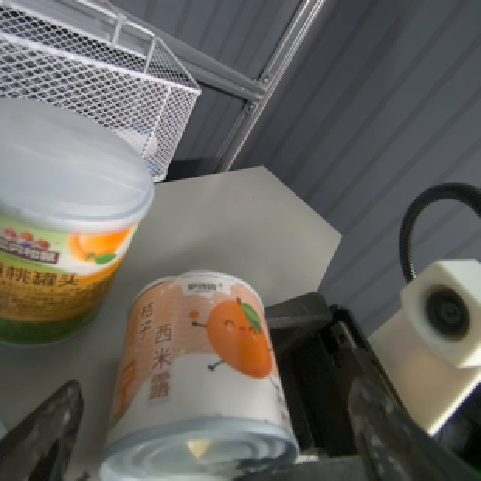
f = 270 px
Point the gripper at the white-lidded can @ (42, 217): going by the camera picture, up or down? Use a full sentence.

Aiming the end effector at the white-lidded can @ (42, 217) requires, in the camera image, a move up.

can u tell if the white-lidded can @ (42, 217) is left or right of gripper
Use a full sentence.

With the gripper as reference, the white-lidded can @ (42, 217) sits to the left.

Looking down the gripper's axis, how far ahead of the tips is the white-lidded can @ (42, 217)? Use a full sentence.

Looking down the gripper's axis, the fingertips are behind the white-lidded can @ (42, 217) by 1 inch.

